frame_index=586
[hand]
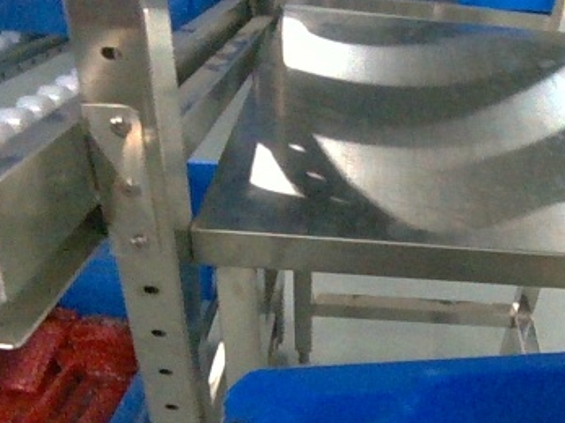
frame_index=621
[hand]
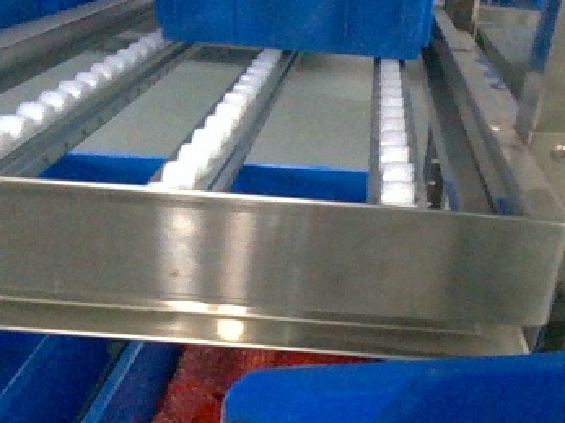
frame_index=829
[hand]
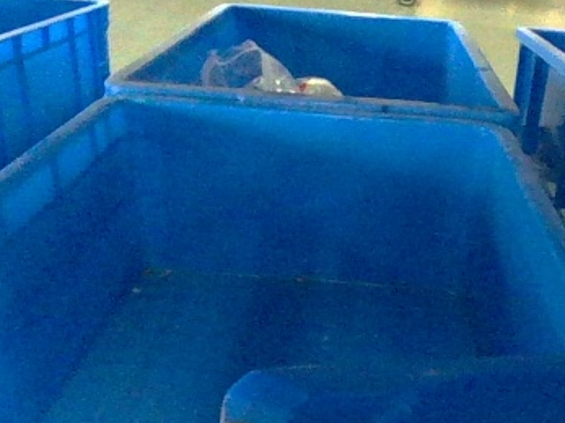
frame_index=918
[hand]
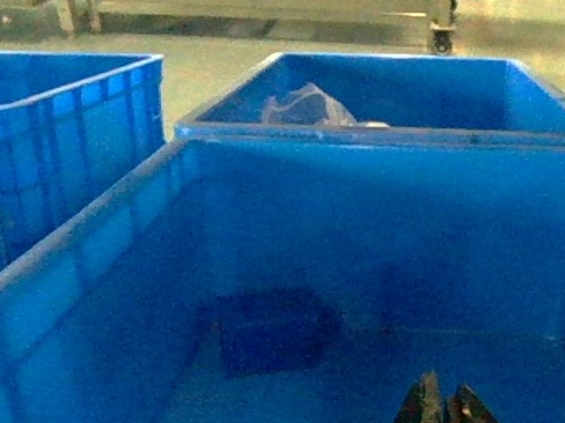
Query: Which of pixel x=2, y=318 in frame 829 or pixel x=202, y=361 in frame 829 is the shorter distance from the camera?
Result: pixel x=2, y=318 in frame 829
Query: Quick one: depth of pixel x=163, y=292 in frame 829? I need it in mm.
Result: roughly 570 mm
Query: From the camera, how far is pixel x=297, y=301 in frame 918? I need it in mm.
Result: roughly 494 mm
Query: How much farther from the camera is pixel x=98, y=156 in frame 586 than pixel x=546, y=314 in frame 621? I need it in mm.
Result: 130 mm
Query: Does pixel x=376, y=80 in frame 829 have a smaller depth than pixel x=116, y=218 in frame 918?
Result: no
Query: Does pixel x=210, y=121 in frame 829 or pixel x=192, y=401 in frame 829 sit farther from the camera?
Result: pixel x=210, y=121 in frame 829
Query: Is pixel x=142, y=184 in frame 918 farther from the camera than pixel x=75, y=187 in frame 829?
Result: no
